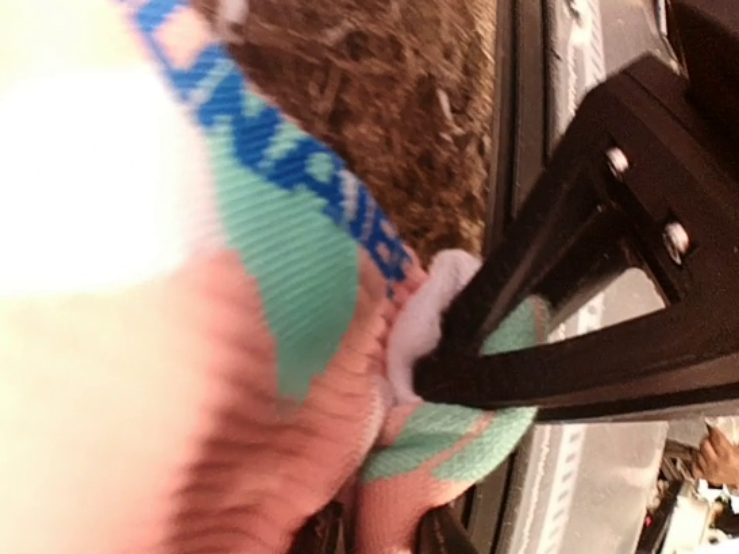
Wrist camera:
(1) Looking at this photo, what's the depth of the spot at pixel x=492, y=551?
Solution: 16.8cm
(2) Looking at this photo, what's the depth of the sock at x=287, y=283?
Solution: 8.5cm
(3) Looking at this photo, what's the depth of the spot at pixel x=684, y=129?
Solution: 6.6cm
